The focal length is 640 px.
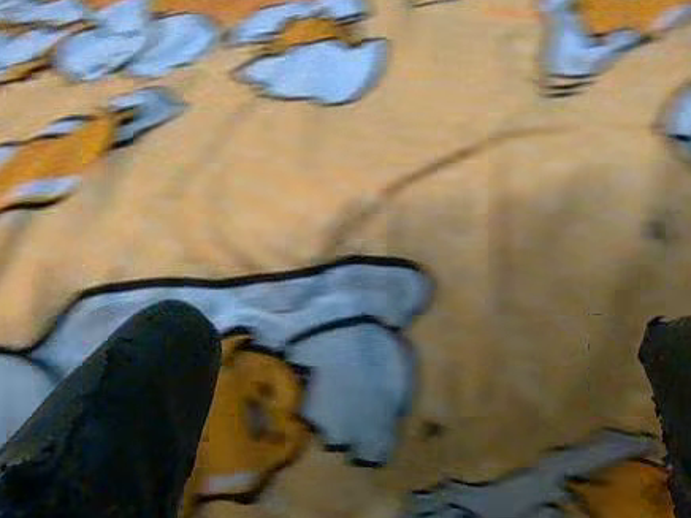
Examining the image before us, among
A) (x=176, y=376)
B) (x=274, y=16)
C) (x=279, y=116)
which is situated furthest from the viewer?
(x=274, y=16)

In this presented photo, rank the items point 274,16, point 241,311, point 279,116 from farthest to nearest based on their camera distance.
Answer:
point 274,16 → point 279,116 → point 241,311

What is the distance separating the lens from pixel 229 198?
41.1 cm

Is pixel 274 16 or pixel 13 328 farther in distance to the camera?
pixel 274 16

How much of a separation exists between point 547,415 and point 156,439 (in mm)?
407

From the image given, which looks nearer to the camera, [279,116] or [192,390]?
[192,390]

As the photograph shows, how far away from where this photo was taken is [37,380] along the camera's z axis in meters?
0.386

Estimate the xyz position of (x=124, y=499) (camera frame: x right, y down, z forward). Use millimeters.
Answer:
(-24, 26, 69)

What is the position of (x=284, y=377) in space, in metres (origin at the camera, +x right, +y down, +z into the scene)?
(-0.037, 0.074, 0.396)

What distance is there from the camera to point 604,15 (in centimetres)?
53.8

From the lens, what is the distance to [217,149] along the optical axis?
0.459 metres

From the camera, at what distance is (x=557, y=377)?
42.6 centimetres

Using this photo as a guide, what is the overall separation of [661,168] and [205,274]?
0.301m

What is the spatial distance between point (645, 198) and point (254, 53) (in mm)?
359

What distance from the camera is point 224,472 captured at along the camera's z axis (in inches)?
16.27

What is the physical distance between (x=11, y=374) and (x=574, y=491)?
1.392ft

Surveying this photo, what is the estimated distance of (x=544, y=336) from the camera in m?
0.415

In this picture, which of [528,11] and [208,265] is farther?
[528,11]

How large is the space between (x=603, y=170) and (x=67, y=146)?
1.260ft

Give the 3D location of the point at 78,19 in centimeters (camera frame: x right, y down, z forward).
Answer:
(-30.1, -27.0, 75.4)

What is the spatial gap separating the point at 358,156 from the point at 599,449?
11.84 inches

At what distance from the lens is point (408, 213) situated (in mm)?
391

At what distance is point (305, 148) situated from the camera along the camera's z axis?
44.8 centimetres
